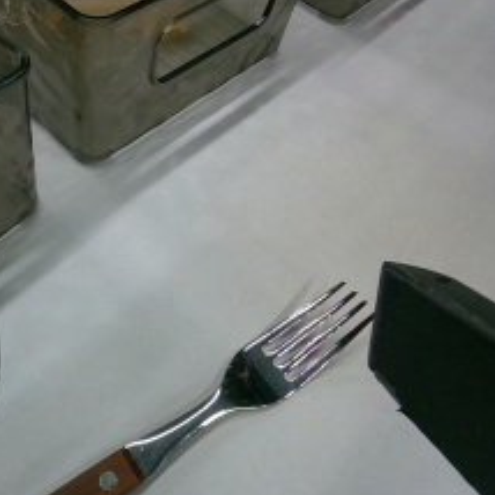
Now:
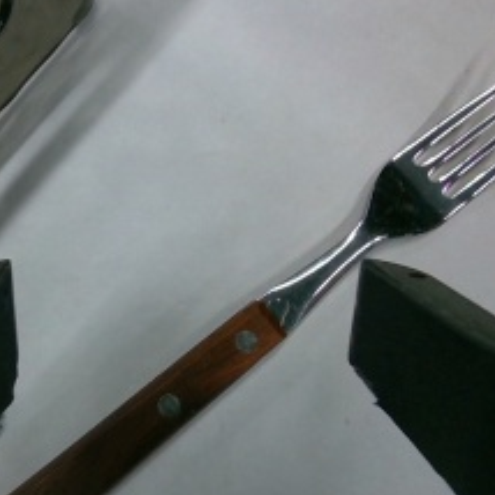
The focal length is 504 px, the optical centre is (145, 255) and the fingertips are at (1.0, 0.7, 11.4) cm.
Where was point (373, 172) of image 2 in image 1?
[230, 355]
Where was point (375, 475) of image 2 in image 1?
out of view
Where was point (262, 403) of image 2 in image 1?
out of view
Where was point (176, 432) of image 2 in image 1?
out of view
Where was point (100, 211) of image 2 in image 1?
[10, 361]
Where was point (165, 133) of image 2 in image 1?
[73, 307]
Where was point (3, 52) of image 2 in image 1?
out of view
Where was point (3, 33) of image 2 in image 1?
out of view
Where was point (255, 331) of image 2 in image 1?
[117, 473]
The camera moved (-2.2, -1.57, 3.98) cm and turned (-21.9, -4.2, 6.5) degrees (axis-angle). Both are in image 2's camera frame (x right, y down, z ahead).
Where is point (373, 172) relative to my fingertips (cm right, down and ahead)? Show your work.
Same point in image 1: (230, 355)
Lens distortion: small
With the camera's turn undone = (230, 355) rotated by (21.9, 4.2, -6.5) degrees = (269, 148)
Shift in x = 269 − 373 = -104 px
Pixels from centre = 269 − 145 = 124 px
Depth = (focal length × move right − pixels from centre × move ahead) ÷ shift = (504 × (-2.2) − 124 × 3.98) ÷ (-104) = (-1108.8 − 493.52) ÷ (-104) = -1602.32 ÷ (-104) = 15.4 cm
Right of the camera = (x − centre x) × depth ÷ focal length = (373 − 145) × 15.4 ÷ 504 = 7.0 cm
Down from the camera = (y − centre y) × depth ÷ focal length = (172 − 255) × 15.4 ÷ 504 = -2.5 cm
From the fingertips = (right, down, depth) − fingertips = (7.0, -2.5, 15.4) − (1.0, 0.7, 11.4) = (6.0, -3.2, 4.0) cm
Would the fingertips close on that exact spot? no
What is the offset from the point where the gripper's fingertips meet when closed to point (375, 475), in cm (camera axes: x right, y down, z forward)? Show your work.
Same point in image 1: out of view, so can't triangulate
Depth ≈ 13.8 cm
Right of the camera = (x − centre x) × depth ÷ focal length = (375 − 145) × 13.8 ÷ 504 = 6.3 cm
Down from the camera = (y − centre y) × depth ÷ focal length = (475 − 255) × 13.8 ÷ 504 = 6.0 cm
From the fingertips = (right, down, depth) − fingertips = (6.3, 6.0, 13.8) − (1.0, 0.7, 11.4) = (5.3, 5.3, 2.4) cm
Would the fingertips close on that exact spot? no
